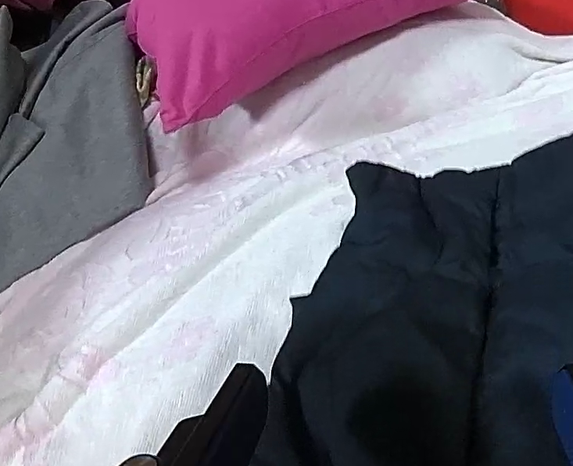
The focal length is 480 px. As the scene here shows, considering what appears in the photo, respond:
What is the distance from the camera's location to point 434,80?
447mm

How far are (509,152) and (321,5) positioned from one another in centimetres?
20.7

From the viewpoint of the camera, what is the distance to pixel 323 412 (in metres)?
0.146

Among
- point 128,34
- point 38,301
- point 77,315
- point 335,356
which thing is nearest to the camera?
point 335,356

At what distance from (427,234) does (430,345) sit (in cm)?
5.7

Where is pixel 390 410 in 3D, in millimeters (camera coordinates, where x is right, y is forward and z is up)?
(30, 136, -54)

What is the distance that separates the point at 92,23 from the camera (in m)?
0.585

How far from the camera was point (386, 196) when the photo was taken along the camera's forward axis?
215mm

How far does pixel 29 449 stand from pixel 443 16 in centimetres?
55.1

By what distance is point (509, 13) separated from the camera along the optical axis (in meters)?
0.603

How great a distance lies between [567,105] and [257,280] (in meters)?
0.319

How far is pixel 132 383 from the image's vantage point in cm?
27.1

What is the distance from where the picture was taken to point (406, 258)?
0.602 ft

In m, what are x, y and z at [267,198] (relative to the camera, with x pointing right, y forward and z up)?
(-0.015, 0.381, 0.027)

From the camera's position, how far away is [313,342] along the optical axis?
0.170 m

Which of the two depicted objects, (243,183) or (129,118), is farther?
(129,118)

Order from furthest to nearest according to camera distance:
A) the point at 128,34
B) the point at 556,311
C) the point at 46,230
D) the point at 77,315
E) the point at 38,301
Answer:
the point at 128,34
the point at 46,230
the point at 38,301
the point at 77,315
the point at 556,311

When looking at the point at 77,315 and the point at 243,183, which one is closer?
the point at 77,315

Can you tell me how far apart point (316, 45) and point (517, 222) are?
311 millimetres

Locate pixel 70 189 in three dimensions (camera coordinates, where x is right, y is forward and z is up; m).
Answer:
(-0.237, 0.483, 0.046)

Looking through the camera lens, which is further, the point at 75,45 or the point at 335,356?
the point at 75,45

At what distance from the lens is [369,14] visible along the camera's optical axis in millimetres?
417
